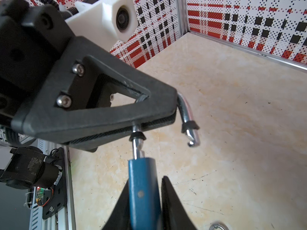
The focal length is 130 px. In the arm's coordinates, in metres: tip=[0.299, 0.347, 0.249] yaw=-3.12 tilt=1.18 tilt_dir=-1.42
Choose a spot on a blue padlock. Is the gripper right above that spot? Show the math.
Blue padlock: at (142, 189)
Going straight down, the gripper lands at: (144, 186)
Error right in the image ~ 0.010 m
Error up in the image ~ -0.009 m
Image right, in the arm's axes = (cos(yaw), sin(yaw)) = (cos(-3.12), sin(-3.12)) = (-1.000, -0.022)
Image up, in the arm's axes = (-sin(yaw), cos(yaw)) = (0.022, -1.000)
Move = error right * image right + error up * image up = 0.010 * (-1.000, -0.022) + (-0.009) * (0.022, -1.000) = (-0.010, 0.009) m
New position = tip + move = (0.299, 0.347) + (-0.010, 0.009) = (0.289, 0.356) m
Distance to move = sqrt((-0.010)**2 + 0.009**2) = 0.013 m
Lined up (within 0.02 m)? 0.013 < 0.02, so yes
